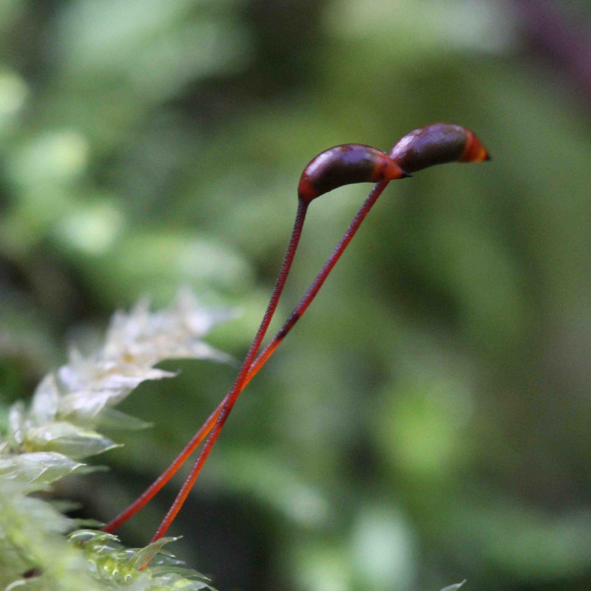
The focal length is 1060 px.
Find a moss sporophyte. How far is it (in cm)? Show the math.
Pixel: (309, 187)
Opposite edges: (111, 530), (440, 123)
Size in pixels = √((440 − 111)² + (530 − 123)²) = 523 px
Real size ≈ 1.2 cm
Distance from the camera = focal length × real size ÷ size in pixels = 1060 × 1.2 ÷ 523 = 2.4 cm
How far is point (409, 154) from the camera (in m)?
0.024
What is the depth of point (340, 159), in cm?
2.3
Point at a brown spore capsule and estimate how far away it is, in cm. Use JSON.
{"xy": [346, 170], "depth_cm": 2.3}
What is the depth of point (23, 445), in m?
0.026
